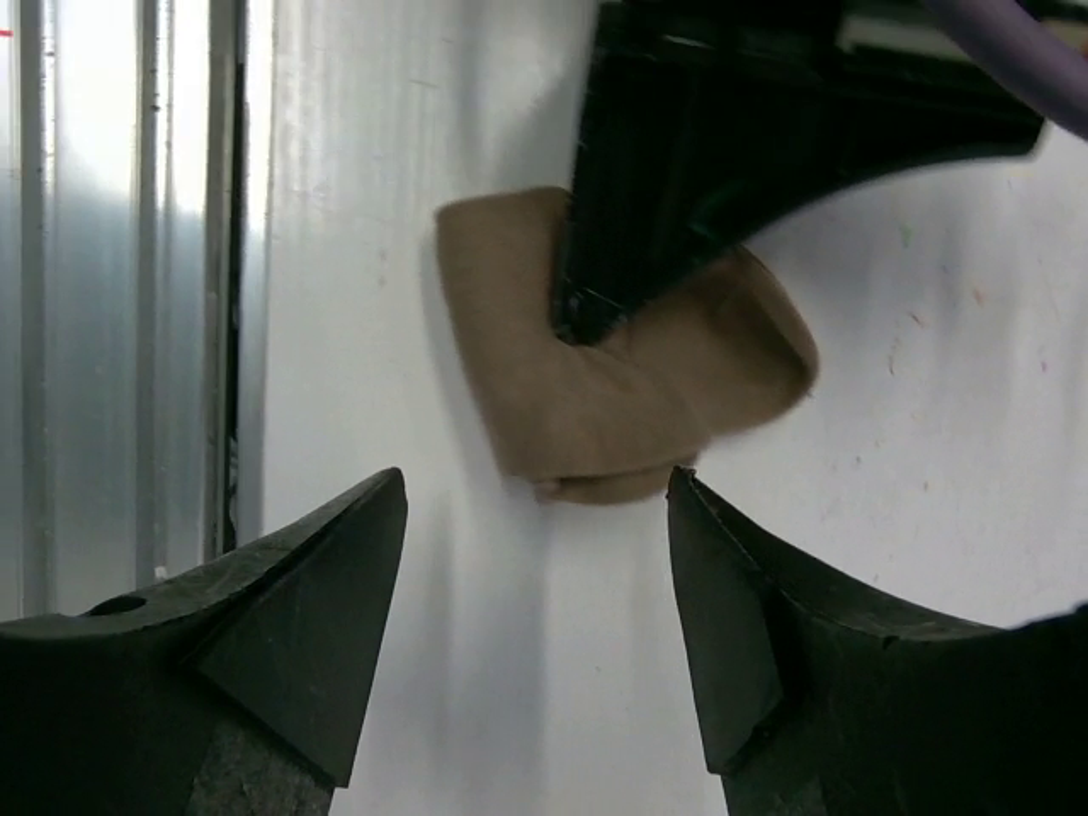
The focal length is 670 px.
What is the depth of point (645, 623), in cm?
23.3
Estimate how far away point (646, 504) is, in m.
0.229
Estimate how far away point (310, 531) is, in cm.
10.7
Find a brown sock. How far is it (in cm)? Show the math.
Location: (595, 424)
Endpoints: (466, 371), (782, 292)
Span in pixels = sqrt((782 - 466)^2 + (371 - 292)^2) = 326 px
Physical span: about 9.9 cm
Distance from the camera = focal length * physical span / span in pixels = 670 * 9.9 / 326 = 20.3 cm
